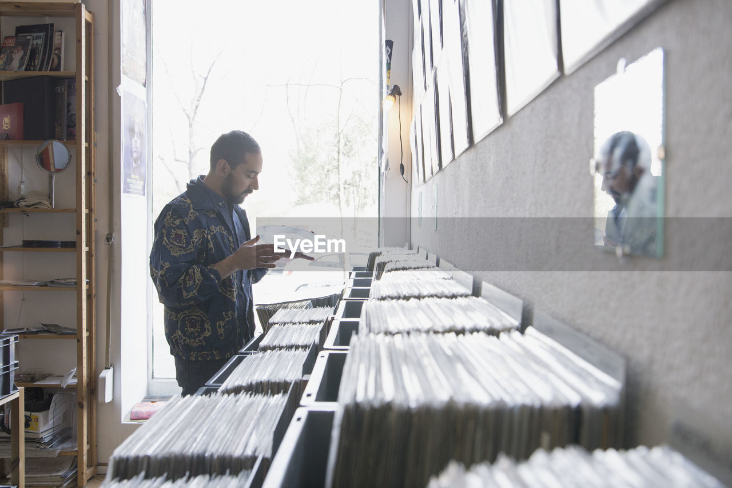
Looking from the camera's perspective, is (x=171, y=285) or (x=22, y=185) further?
(x=22, y=185)

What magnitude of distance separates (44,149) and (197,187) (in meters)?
1.99

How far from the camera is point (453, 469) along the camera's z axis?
0.31m

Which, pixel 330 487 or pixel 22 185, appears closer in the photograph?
pixel 330 487

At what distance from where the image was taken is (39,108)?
3316 mm

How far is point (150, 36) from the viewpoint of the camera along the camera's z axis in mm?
3857

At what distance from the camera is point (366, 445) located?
387 mm

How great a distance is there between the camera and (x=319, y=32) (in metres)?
3.85

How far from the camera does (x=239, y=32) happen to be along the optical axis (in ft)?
12.7

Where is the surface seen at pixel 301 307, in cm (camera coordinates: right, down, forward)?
(-28, 28, 195)

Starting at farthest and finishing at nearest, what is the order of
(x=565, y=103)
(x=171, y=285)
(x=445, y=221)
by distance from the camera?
(x=171, y=285)
(x=445, y=221)
(x=565, y=103)

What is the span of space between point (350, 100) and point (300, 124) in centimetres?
49

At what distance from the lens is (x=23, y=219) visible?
11.7 feet

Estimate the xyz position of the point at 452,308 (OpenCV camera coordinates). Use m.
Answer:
(0.14, 0.10, 0.72)

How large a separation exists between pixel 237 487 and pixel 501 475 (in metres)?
0.34

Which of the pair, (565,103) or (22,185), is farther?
(22,185)

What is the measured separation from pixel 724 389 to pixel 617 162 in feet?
0.75

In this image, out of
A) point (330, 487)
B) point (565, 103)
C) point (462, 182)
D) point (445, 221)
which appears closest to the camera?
point (330, 487)

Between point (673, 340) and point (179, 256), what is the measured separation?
6.09 feet

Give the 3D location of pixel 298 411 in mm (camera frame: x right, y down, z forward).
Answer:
(-79, 198, 530)

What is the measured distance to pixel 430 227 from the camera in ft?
6.53

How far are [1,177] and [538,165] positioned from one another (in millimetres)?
4214

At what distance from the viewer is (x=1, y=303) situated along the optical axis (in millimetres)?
3553
